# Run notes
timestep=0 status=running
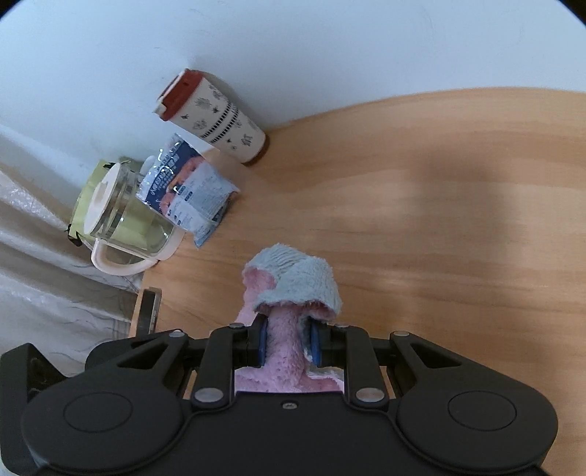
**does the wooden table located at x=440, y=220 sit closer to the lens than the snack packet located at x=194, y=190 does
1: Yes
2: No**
1

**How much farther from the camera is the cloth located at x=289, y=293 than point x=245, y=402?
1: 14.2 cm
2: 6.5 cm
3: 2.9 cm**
2

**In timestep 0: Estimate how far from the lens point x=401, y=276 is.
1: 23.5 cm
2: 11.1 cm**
1

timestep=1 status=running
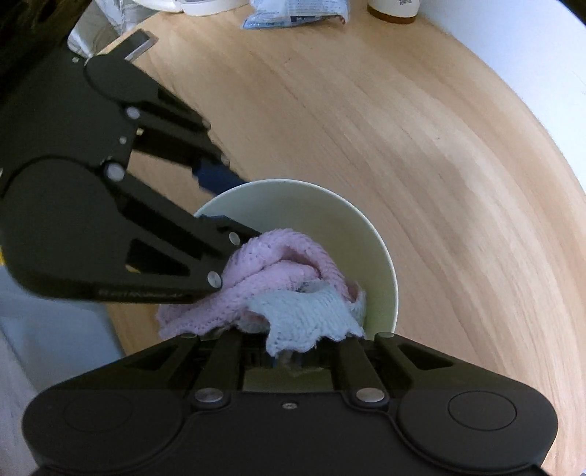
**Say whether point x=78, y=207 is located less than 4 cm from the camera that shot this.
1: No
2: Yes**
1

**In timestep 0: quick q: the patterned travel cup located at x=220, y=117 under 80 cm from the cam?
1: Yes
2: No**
1

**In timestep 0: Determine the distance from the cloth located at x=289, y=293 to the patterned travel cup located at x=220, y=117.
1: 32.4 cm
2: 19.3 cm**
1

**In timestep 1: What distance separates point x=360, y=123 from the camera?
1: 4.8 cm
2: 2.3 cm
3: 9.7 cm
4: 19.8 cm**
4

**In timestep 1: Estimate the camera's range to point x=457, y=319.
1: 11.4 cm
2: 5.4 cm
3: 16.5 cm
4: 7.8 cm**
3

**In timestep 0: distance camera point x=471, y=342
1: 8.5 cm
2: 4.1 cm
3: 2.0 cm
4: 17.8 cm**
4

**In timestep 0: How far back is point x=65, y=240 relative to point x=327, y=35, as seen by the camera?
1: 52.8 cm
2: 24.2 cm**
1

